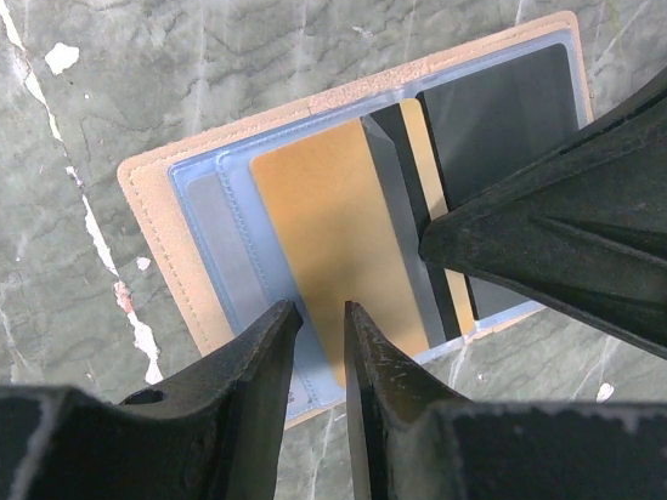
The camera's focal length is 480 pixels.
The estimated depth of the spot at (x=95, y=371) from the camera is 6 inches.
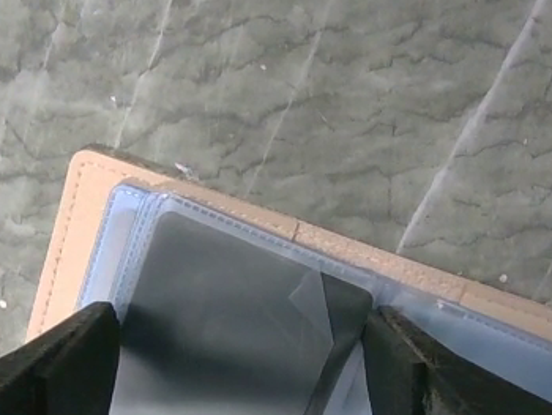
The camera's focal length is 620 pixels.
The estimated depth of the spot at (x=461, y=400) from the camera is 3 inches.
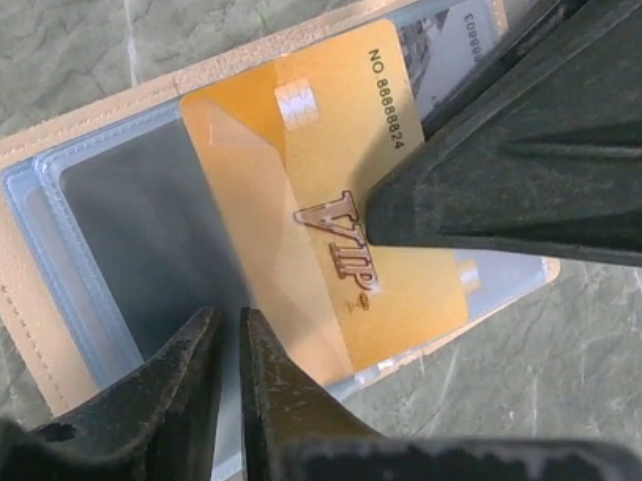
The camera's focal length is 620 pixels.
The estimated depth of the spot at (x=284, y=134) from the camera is 6 inches.
